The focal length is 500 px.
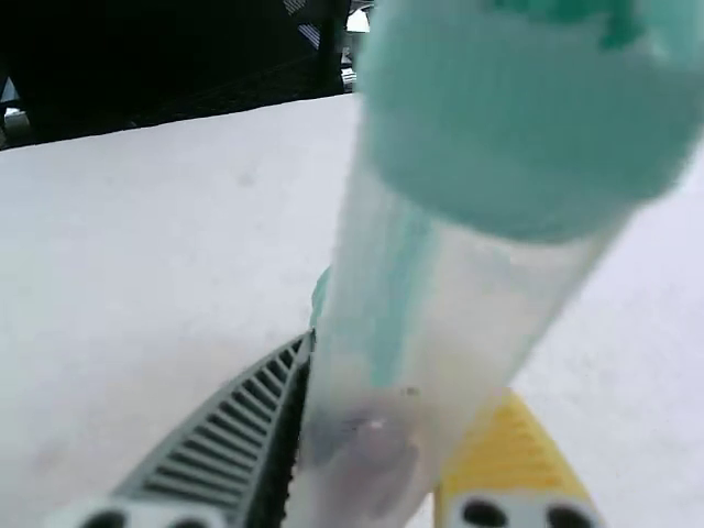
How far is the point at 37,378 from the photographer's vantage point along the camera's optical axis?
0.268 meters

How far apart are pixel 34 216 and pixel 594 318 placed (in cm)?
39.1

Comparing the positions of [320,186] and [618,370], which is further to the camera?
[320,186]

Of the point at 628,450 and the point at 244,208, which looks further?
the point at 244,208

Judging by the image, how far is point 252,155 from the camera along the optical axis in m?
0.412

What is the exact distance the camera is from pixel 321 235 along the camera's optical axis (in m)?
0.342

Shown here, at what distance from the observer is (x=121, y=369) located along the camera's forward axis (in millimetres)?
271

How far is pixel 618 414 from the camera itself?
0.245m

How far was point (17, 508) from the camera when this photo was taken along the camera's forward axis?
21.8 centimetres

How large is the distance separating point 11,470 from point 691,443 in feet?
1.043

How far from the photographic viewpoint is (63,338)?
0.289 metres

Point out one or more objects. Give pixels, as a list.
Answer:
- pouch [440,276]

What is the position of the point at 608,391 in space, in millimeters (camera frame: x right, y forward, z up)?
(131, 255, -66)

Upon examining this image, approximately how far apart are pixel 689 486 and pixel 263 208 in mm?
293

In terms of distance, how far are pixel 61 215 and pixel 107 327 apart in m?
0.130

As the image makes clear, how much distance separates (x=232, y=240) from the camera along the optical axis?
0.344m

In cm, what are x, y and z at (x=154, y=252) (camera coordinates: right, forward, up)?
(-13.4, 34.0, 0.6)
